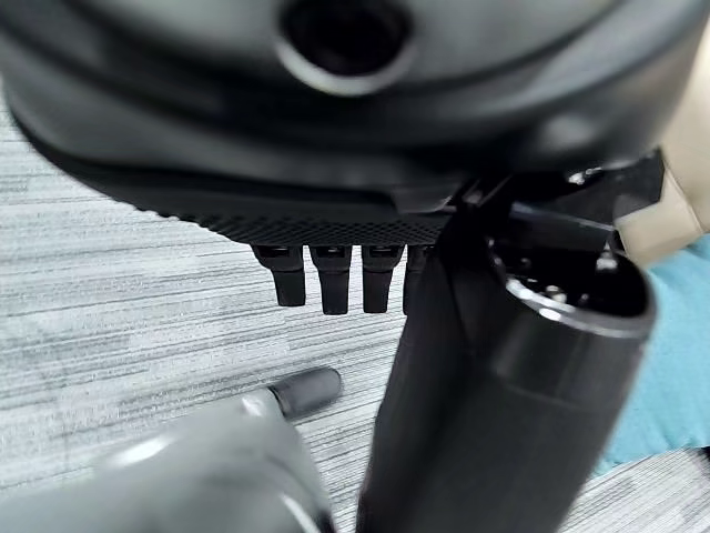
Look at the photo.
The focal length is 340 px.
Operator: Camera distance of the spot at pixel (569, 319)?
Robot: The camera is 4.2 cm from the spot at pixel (569, 319).
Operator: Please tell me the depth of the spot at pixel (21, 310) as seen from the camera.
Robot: Its depth is about 50.2 cm.
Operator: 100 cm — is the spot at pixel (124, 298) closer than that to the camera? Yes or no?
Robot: Yes.
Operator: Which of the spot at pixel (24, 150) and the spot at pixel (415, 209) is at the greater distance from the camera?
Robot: Looks like the spot at pixel (24, 150).
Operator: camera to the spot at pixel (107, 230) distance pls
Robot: Approximately 55.6 cm.
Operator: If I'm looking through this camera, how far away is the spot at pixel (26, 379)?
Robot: Estimated at 47.9 cm.
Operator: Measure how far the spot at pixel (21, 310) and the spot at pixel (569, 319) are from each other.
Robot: About 72.1 cm, straight-line.
